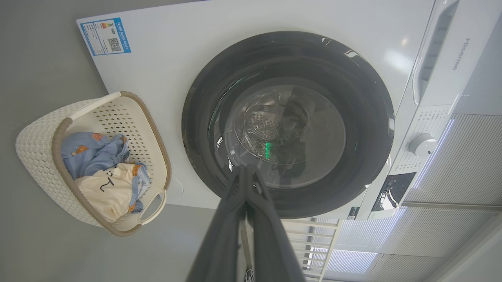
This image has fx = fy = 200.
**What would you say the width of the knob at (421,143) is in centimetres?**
5.1 cm.

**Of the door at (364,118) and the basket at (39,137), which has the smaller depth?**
The basket.

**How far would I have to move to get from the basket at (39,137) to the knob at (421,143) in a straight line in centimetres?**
71.2 cm.

